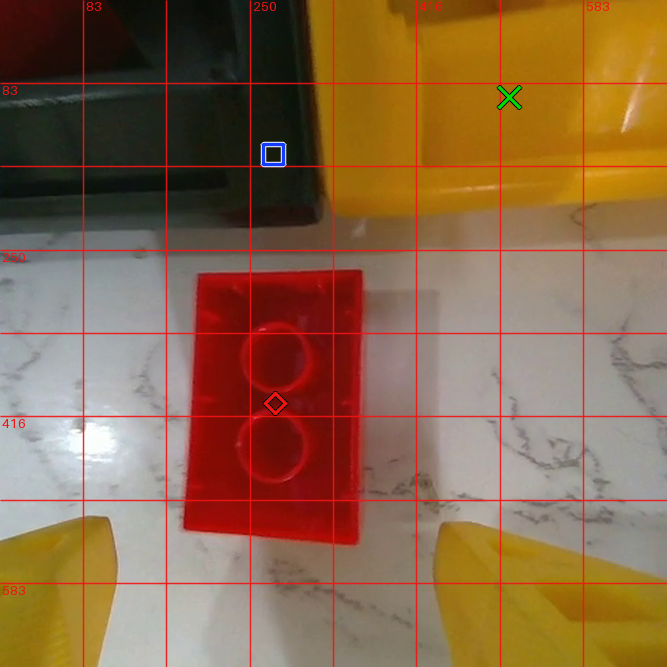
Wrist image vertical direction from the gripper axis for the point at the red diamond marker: up
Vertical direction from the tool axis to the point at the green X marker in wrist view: up
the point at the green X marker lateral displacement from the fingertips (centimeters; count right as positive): +3.4
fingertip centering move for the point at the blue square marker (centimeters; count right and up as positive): (-0.1, +6.2)
